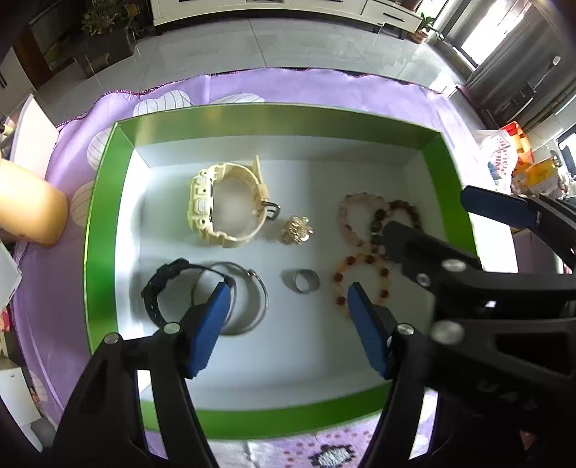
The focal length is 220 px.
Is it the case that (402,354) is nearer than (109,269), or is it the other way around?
(402,354)

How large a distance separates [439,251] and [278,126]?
0.135 metres

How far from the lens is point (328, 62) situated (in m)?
0.896

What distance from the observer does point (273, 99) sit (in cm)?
22.1

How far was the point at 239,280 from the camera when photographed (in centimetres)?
16.7

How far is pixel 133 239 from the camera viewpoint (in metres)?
0.150

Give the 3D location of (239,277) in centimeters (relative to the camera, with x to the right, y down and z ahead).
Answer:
(-3.8, 3.8, 16.7)

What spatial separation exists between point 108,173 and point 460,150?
1.447 ft

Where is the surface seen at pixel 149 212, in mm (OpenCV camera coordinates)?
(-122, -14, 167)

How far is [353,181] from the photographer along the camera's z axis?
202 mm

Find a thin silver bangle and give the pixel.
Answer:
[257, 299]

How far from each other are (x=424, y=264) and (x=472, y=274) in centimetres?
2.1

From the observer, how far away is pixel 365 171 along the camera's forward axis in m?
0.207

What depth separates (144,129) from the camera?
0.126 m

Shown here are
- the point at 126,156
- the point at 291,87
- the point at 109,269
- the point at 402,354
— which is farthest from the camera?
the point at 291,87

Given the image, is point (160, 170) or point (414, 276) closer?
point (414, 276)

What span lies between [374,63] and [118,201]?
144.6 centimetres

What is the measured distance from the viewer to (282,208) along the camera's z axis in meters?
0.186
